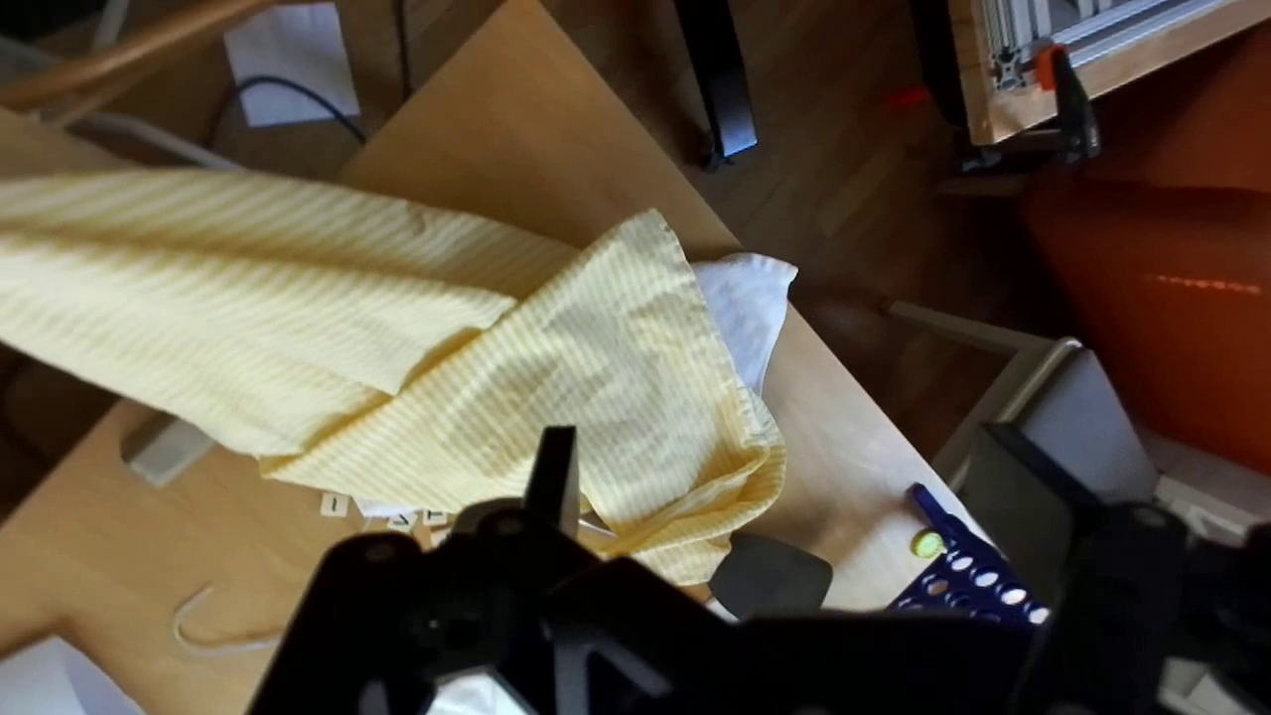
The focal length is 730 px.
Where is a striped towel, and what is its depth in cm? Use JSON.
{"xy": [368, 331], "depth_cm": 41.6}
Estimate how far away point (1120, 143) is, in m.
1.249
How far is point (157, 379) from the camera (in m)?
0.363
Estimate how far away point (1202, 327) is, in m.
1.161
